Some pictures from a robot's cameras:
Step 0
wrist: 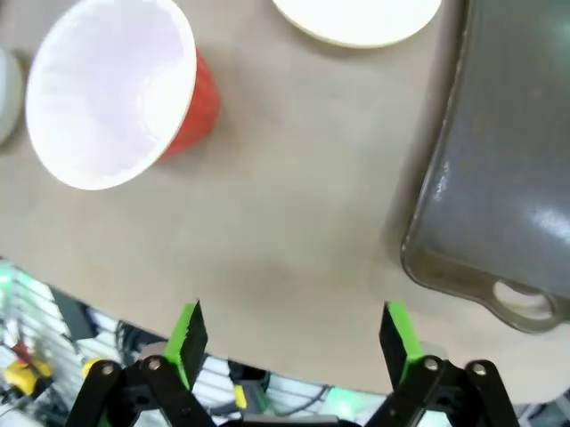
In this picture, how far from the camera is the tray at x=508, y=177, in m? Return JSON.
{"result_m": 0.213}

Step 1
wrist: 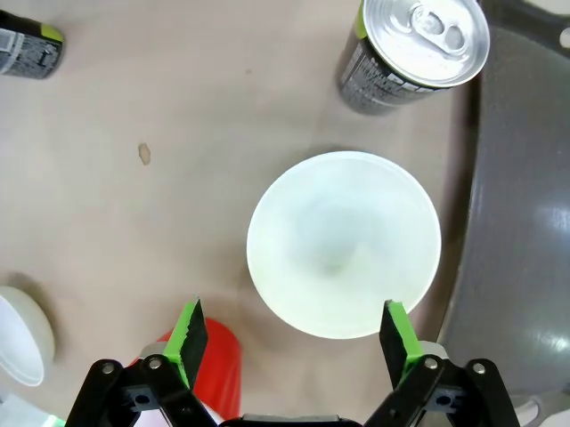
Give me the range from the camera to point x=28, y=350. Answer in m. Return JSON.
{"result_m": 0.277}

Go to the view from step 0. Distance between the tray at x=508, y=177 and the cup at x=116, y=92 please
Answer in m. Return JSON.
{"result_m": 0.294}

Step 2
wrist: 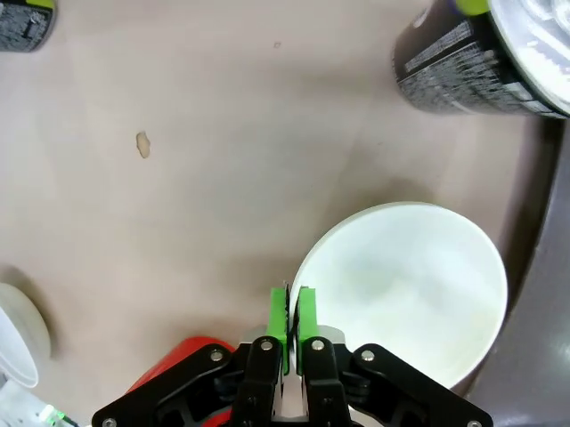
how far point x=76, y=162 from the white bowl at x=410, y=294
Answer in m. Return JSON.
{"result_m": 0.232}

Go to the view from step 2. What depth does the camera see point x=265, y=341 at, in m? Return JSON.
{"result_m": 0.111}

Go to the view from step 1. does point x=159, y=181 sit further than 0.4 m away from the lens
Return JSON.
{"result": false}

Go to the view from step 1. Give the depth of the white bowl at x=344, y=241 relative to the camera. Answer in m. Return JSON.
{"result_m": 0.229}

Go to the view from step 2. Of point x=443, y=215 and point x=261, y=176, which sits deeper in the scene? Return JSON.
{"result": "point x=261, y=176"}

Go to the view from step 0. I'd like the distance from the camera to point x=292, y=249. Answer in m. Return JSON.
{"result_m": 0.241}

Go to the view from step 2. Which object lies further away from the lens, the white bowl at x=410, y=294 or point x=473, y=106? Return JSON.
{"result": "white bowl at x=410, y=294"}

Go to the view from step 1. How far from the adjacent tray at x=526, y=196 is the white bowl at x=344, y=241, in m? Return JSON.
{"result_m": 0.156}

